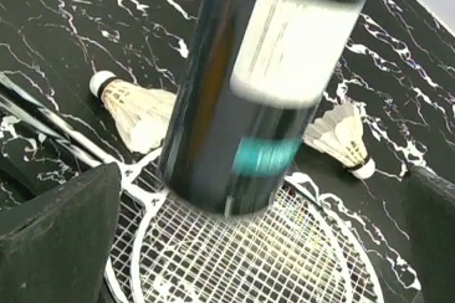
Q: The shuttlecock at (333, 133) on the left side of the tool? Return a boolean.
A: false
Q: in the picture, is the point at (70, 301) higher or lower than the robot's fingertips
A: lower
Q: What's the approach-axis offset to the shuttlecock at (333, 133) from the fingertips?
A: 9.3 in
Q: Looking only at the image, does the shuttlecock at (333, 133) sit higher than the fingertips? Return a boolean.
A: true
